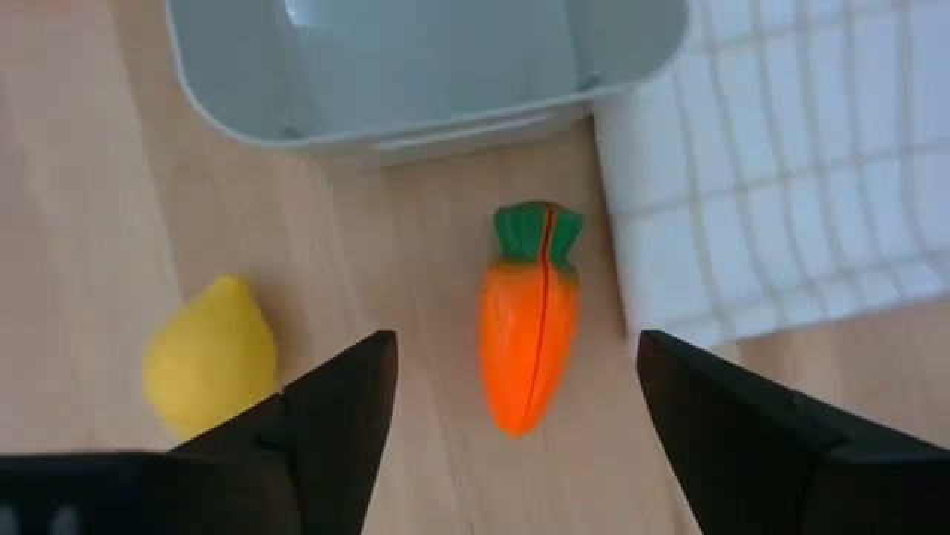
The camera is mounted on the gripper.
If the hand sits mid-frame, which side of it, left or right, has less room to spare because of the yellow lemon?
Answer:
left
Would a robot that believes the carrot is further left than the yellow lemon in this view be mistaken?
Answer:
yes
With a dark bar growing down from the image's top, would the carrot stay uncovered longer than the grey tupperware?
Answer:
yes
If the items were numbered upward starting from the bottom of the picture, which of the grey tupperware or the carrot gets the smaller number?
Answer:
the carrot
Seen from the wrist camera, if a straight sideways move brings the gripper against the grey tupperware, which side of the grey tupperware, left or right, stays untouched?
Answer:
left
